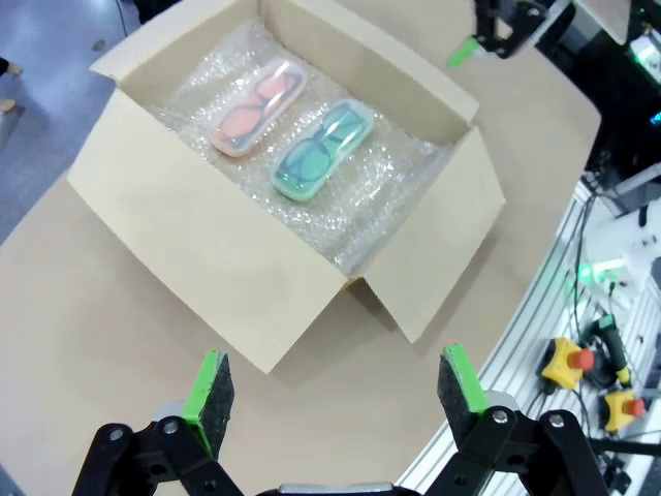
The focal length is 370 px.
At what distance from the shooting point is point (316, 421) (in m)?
0.402

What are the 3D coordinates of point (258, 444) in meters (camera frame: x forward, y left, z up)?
(0.384, 0.081, -0.217)

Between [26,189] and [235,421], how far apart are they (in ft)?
5.042

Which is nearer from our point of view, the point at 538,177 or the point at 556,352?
the point at 538,177

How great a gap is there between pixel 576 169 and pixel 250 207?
23.37 inches

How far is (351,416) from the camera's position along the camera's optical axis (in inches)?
16.16

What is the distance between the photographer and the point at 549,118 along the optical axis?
1.961 feet

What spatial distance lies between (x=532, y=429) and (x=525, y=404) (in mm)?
650

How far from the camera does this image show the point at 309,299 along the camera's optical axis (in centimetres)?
35.0

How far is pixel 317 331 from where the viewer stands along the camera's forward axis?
42.9cm

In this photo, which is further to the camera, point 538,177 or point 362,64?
point 538,177

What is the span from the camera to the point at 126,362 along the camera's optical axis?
1.236 ft

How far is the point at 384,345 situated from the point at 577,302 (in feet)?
1.774

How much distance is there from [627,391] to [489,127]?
66.5 centimetres

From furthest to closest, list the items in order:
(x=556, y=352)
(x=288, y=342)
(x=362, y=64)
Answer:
(x=556, y=352) > (x=362, y=64) > (x=288, y=342)

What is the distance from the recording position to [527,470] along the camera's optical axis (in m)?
0.086

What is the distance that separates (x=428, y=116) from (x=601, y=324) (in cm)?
58.8

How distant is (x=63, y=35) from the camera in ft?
4.725

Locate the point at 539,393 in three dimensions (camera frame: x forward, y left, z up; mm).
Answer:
(617, -409, -272)

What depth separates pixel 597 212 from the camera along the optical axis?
75.7 centimetres

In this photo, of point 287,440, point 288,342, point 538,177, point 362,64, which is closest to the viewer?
point 288,342

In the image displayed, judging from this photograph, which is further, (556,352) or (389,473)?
(556,352)

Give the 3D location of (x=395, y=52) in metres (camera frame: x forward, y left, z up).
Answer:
(0.453, -0.088, 0.273)
